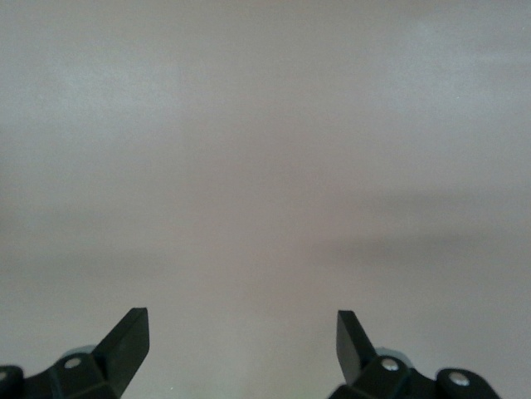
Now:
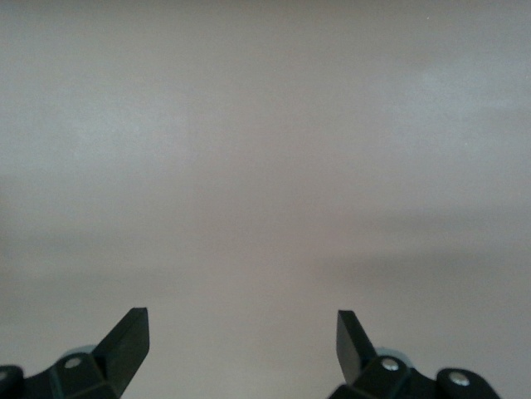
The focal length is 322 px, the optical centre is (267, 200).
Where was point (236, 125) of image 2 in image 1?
[228, 75]
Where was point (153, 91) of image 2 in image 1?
[141, 37]
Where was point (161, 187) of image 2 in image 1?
[152, 137]
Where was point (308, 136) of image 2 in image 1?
[300, 87]
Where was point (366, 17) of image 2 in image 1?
out of view
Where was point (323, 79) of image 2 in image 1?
[317, 27]
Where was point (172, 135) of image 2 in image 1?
[163, 84]
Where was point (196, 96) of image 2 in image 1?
[186, 42]
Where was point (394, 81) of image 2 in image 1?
[389, 31]
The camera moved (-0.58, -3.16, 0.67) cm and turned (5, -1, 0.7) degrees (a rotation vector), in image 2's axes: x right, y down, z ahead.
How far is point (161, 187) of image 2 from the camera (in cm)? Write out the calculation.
Match in image 1: (152, 137)
Lens distortion: small
With the camera's turn undone = (152, 137) rotated by (-5, 1, -0.7) degrees = (159, 167)
Parallax in y = 167 - 187 = -20 px
Pixels from centre = 167 - 200 = -33 px
Depth = (focal length * move down - pixels from centre * move ahead) / parallax = (322 * (-3.16) - (-33) * 0.67) / (-20) = (-1017.52 - (-22.11)) / (-20) = -995.41 / (-20) = 49.8 cm
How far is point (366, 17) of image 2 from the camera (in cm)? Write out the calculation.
Match in image 1: out of view, so can't triangulate
Depth by eye: about 46.6 cm
